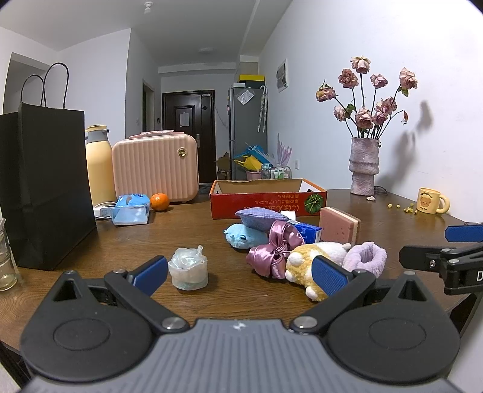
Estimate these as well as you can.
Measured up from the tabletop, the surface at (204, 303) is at zero centimetres.
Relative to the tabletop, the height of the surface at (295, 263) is four centimetres.
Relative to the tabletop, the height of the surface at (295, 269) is four centimetres.
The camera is twenty-one centimetres above the tabletop.
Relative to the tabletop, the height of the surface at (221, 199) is six centimetres.
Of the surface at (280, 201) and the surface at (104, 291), the surface at (104, 291) is higher.
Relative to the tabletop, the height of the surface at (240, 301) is zero centimetres.
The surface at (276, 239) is five centimetres above the tabletop.
